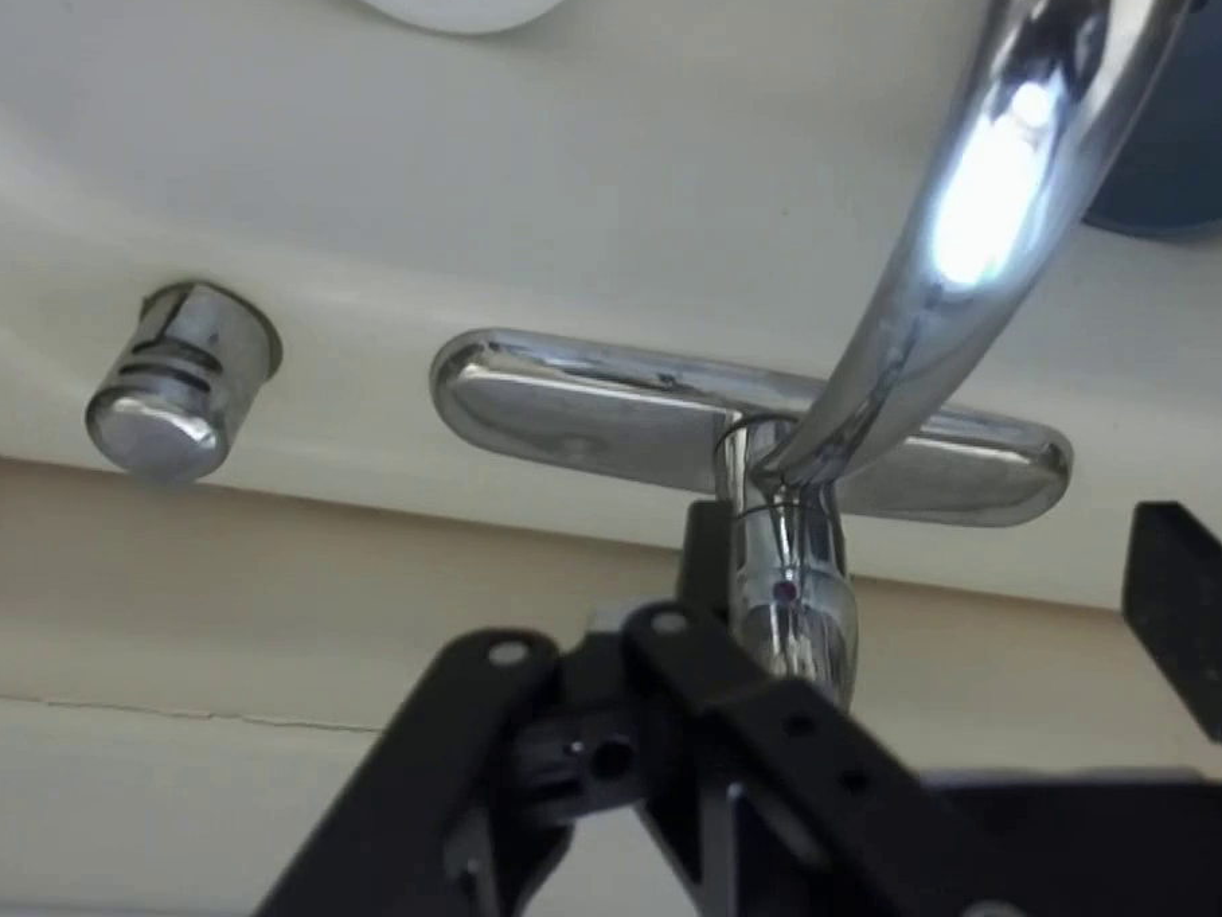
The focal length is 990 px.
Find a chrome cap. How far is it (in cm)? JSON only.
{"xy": [186, 379], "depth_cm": 30.6}
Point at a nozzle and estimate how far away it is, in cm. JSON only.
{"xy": [983, 225], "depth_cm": 16.2}
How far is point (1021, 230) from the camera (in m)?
0.16
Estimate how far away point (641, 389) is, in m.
0.36
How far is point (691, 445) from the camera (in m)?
0.38
